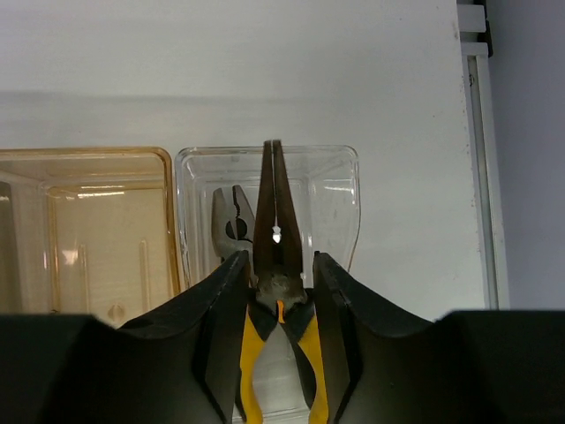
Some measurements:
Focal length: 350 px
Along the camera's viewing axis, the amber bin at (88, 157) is 0.180 metres out.
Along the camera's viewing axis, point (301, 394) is 0.213 metres out.
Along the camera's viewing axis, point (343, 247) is 0.224 metres out.
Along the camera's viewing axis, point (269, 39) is 0.218 metres out.
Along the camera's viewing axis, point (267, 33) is 0.218 metres out.
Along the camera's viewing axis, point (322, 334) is 0.118 metres out.
